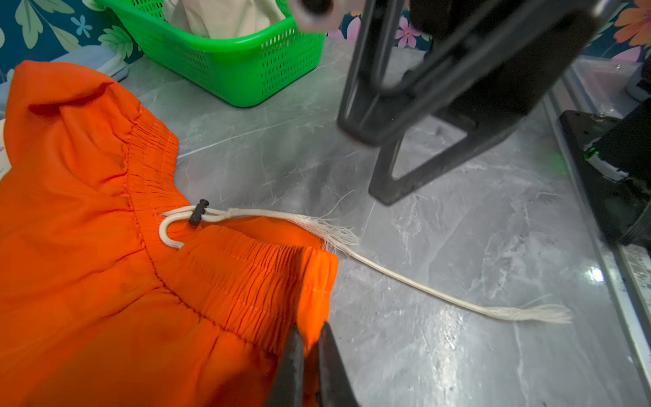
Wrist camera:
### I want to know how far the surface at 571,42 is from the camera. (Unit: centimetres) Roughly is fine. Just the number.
8

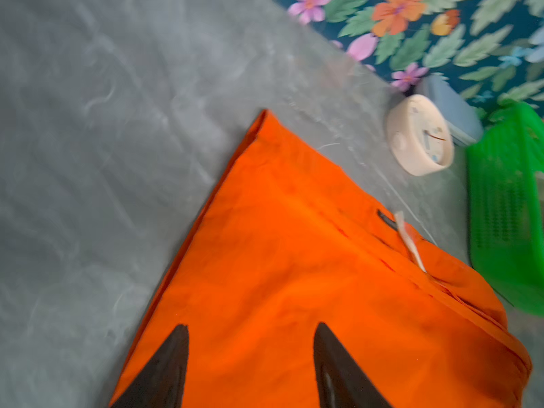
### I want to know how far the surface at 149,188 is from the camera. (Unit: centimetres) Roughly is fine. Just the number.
19

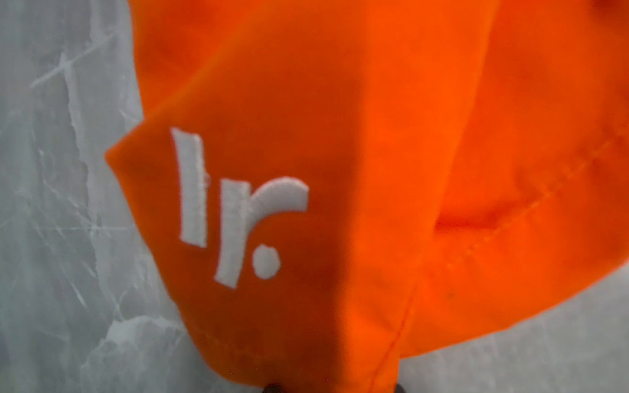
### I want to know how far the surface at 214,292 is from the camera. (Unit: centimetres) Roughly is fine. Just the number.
9

